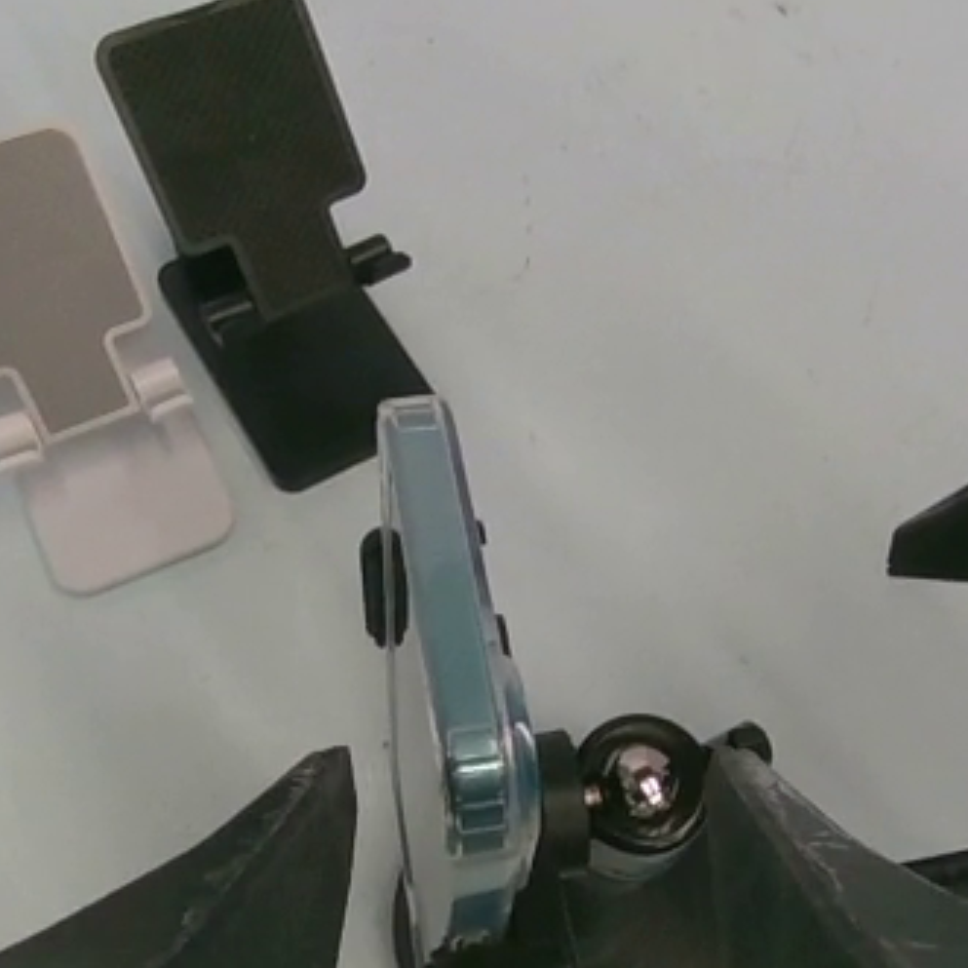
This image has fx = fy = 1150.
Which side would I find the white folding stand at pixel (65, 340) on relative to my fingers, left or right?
Looks like left.
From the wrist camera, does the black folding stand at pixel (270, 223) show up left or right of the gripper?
From what I can see, left.
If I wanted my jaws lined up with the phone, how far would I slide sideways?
Maybe 1.1 cm left.
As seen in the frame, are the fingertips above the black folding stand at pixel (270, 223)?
No.
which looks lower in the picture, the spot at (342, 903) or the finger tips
In the picture, the spot at (342, 903) appears lower than the finger tips.
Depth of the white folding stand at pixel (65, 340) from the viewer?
Approximately 36.5 cm.
